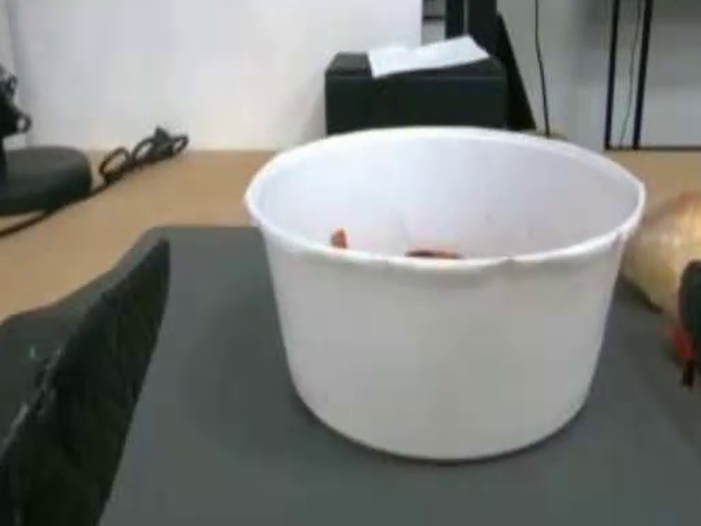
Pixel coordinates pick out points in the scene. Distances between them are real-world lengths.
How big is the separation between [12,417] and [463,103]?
690 mm

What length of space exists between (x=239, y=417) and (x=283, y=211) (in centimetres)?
11.7

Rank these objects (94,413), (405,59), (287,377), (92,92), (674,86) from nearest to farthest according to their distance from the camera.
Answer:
(94,413)
(287,377)
(405,59)
(92,92)
(674,86)

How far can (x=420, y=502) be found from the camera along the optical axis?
342 mm

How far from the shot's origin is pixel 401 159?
1.682ft

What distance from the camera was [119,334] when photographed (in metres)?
0.108

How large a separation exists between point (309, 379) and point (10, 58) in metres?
0.743

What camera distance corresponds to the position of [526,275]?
0.318 m

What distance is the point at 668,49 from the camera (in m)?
2.988

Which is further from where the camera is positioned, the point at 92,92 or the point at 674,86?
the point at 674,86

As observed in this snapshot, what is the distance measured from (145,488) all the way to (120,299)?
276mm

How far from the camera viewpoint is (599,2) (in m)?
2.912

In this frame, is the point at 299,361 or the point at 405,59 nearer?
the point at 299,361

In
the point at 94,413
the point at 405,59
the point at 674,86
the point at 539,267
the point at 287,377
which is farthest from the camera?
the point at 674,86

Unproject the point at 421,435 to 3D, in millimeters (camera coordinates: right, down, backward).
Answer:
(40, 70, -359)

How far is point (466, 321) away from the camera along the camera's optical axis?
1.070 ft

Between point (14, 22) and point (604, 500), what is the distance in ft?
2.924

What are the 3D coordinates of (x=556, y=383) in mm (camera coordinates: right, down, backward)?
(112, 48, -351)

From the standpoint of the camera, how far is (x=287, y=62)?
35.24 inches

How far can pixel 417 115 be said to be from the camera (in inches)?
29.37

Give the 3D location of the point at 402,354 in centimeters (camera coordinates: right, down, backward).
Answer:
(2.8, 3.5, -33.9)

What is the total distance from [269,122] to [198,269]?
361mm

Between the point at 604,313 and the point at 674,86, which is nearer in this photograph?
the point at 604,313
